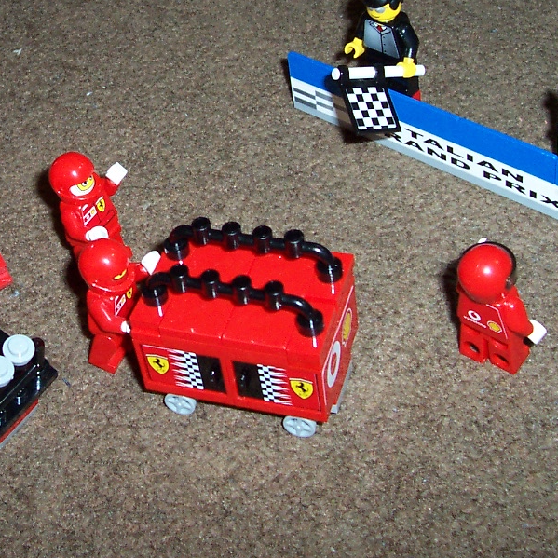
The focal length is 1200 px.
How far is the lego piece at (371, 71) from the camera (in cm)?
36.2
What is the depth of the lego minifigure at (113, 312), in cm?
32.7
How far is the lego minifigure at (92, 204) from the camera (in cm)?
35.4
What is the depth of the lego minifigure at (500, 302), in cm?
30.4
